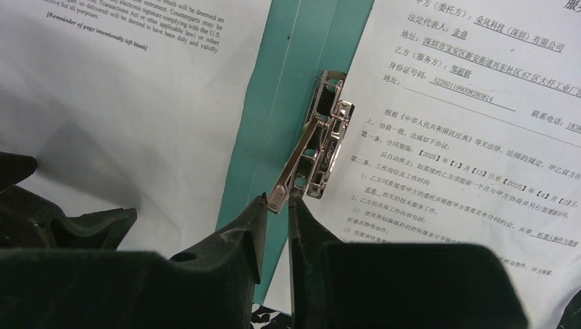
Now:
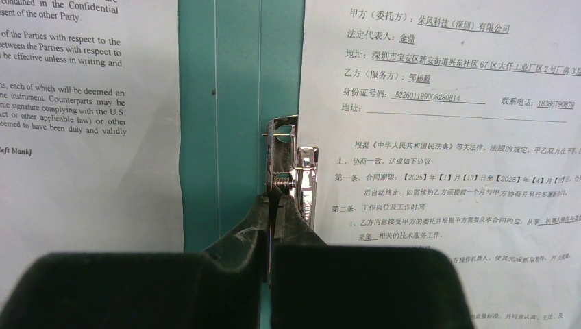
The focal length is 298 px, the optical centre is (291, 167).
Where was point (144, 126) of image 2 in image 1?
[230, 50]
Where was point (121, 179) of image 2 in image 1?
[203, 85]
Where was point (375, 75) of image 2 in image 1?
[420, 58]
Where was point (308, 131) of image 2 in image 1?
[351, 89]
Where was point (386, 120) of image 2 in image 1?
[419, 99]
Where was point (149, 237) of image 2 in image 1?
[209, 135]
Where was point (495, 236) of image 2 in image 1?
[485, 230]
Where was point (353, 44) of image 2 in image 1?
[411, 27]
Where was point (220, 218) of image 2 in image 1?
[264, 138]
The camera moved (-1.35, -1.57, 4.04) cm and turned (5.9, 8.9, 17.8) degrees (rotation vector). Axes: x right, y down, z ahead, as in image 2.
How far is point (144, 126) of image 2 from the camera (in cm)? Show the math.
Same point in image 1: (230, 50)
Lens distortion: small
With the camera's turn undone = (230, 50) rotated by (-5.9, -8.9, -17.8) degrees = (154, 110)
Disparity in y = 110 - 126 = -16 px
Pixels from centre = 110 - 167 = -57 px
Depth = (focal length · move down - pixels from centre · move ahead) / disparity = (298 · (-1.57) - (-57) · 4.04) / (-16) = (-467.86 - (-230.28)) / (-16) = -237.58 / (-16) = 14.8 cm
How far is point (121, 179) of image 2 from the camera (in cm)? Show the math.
Same point in image 1: (203, 85)
Lens distortion: small
With the camera's turn undone = (203, 85) rotated by (-5.9, -8.9, -17.8) degrees = (135, 152)
Disparity in y = 152 - 179 = -27 px
Pixels from centre = 152 - 167 = -15 px
Depth = (focal length · move down - pixels from centre · move ahead) / disparity = (298 · (-1.57) - (-15) · 4.04) / (-27) = (-467.86 - (-60.6)) / (-27) = -407.26 / (-27) = 15.1 cm
